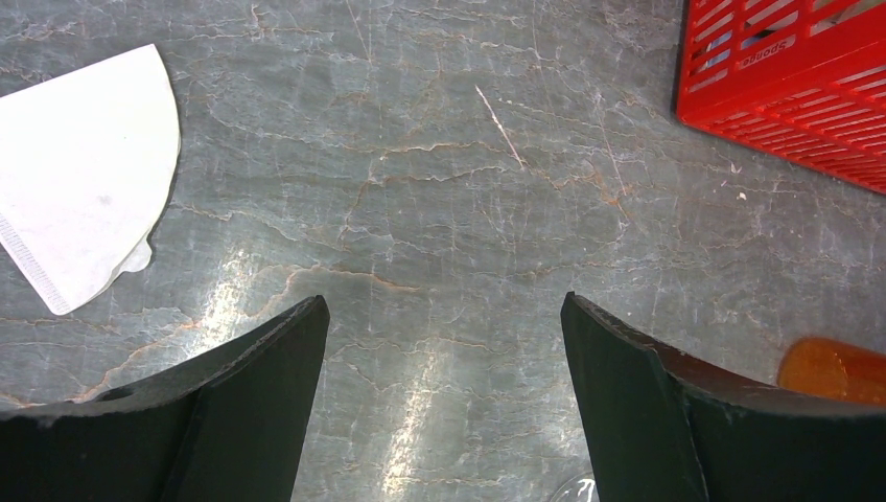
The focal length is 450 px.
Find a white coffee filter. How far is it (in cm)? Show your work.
Position in the image: (89, 168)
Edges: (55, 79), (124, 271)
Size in pixels = √((124 − 55)² + (271 − 79)²) = 204 px
Actual size ≈ 11.1 cm
Distance = focal length × actual size ÷ size in pixels = 450 × 11.1 ÷ 204 = 24.5 cm
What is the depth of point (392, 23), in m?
0.305
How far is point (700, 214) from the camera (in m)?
0.374
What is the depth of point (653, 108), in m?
0.366
